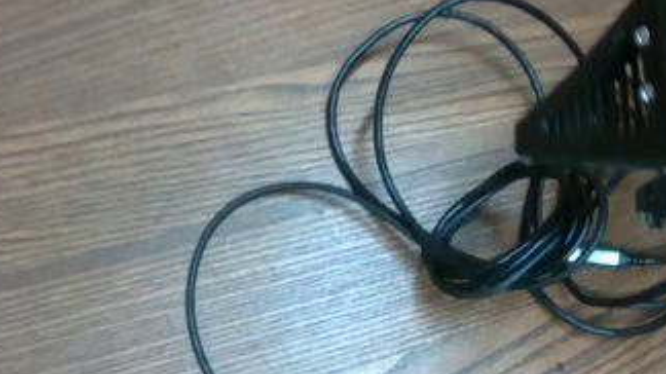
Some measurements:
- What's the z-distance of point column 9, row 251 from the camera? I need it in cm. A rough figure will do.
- 33 cm
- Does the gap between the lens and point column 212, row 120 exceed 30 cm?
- Yes
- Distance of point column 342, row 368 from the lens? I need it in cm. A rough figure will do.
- 32 cm
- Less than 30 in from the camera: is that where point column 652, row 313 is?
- Yes
